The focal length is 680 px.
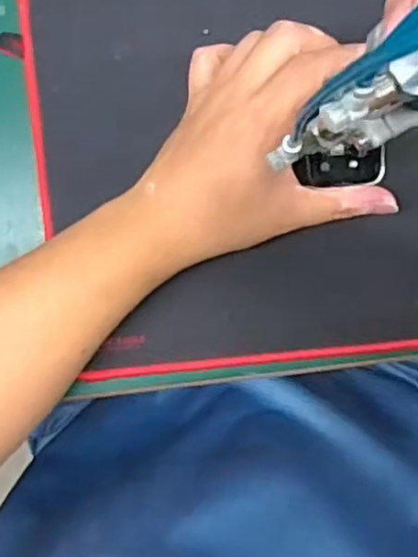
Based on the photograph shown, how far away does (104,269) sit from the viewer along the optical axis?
0.37m

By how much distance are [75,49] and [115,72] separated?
0.03 metres

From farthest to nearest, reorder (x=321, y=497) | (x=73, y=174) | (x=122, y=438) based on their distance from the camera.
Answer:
(x=122, y=438), (x=73, y=174), (x=321, y=497)

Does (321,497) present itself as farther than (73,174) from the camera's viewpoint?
No

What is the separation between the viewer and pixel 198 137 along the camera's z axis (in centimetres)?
36.9

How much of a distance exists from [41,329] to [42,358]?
0.66 inches

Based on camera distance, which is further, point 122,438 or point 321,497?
point 122,438

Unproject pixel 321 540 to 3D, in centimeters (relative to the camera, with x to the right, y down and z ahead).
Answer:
(4.9, 11.5, 32.3)

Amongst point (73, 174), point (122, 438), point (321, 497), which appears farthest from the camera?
point (122, 438)

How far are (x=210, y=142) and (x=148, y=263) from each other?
74mm

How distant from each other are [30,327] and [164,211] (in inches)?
3.77

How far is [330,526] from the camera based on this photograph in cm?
33.5

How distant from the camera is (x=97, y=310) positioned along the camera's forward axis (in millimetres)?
380

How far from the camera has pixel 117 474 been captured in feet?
1.38

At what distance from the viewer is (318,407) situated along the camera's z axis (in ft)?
1.47

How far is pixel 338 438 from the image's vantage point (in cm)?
41.5

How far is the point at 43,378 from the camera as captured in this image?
0.38 metres

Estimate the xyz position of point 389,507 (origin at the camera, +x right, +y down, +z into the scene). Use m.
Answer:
(0.086, 0.110, 0.354)

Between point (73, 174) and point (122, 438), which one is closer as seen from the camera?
point (73, 174)

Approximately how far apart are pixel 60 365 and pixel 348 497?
0.16 metres

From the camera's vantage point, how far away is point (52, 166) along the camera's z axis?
0.42 metres

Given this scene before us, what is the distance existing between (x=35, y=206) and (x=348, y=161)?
0.20m

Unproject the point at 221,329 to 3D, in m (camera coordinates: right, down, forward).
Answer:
(0.007, 0.030, 0.434)
